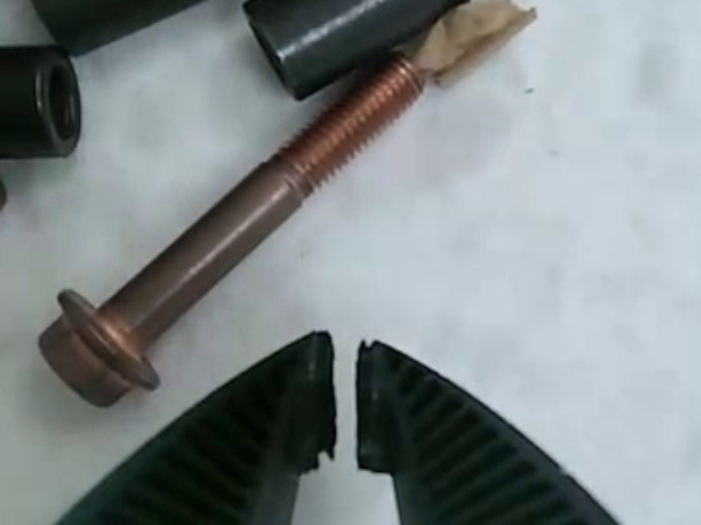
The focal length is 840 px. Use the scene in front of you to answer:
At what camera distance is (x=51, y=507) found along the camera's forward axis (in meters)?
0.145

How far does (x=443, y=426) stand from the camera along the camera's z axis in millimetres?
112

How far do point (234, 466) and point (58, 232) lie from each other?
0.066 m

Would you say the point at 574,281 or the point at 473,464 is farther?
the point at 574,281

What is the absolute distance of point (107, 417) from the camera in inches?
5.77

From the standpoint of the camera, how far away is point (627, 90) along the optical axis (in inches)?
5.92

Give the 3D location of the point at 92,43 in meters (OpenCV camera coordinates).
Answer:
(-0.043, -0.037, 0.146)

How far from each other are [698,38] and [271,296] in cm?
9.0

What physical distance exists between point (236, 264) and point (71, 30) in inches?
1.82

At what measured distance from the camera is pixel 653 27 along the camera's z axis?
151 mm

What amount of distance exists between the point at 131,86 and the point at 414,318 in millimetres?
65

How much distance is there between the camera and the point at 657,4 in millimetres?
152

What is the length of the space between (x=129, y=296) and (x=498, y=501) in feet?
0.230

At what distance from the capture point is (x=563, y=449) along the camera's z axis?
0.143 meters

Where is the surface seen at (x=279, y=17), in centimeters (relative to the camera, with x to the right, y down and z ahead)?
(-1.1, -3.9, 13.7)

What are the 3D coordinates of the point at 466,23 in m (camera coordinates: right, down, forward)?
(0.020, -0.041, 0.145)

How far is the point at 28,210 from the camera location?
15.3 cm

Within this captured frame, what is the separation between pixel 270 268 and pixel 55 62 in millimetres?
48

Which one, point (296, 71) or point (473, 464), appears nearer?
point (473, 464)

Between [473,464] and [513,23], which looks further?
[513,23]

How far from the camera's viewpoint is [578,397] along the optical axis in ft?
0.472
